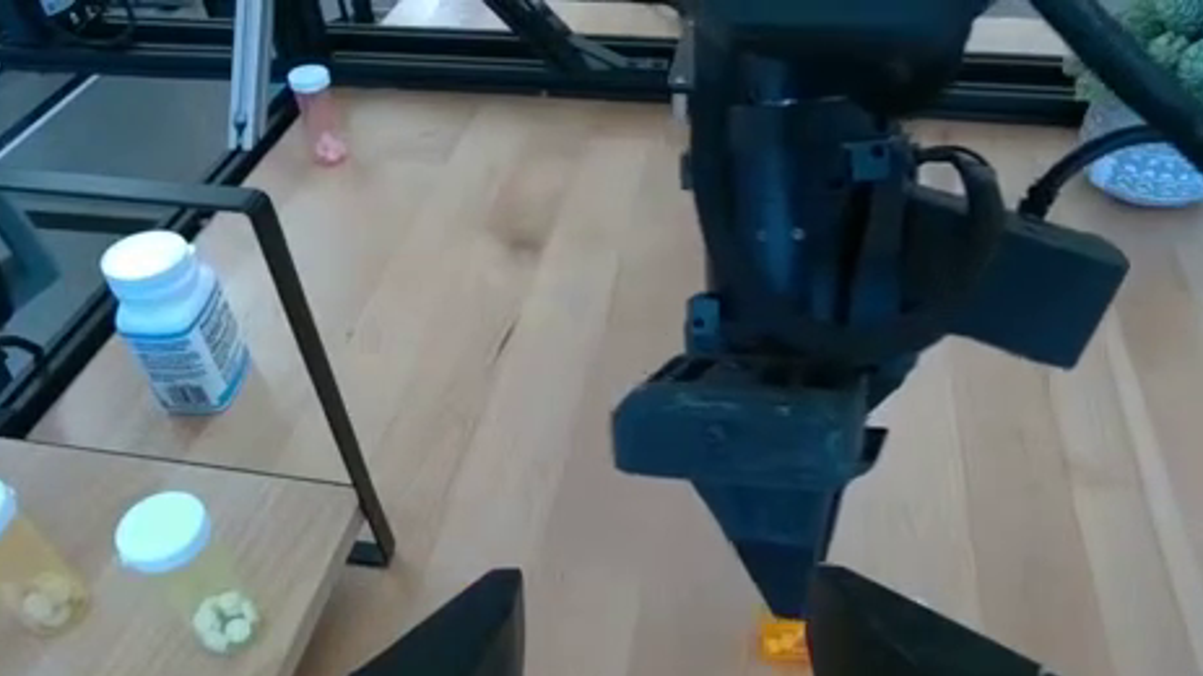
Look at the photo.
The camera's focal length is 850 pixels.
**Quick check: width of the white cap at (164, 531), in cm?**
About 2.8 centimetres across.

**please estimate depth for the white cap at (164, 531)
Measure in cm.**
Close to 25.6 centimetres.

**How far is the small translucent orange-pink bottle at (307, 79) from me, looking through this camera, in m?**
Maybe 0.565 metres.

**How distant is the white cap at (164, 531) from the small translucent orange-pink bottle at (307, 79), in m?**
It comes to 0.421 metres.

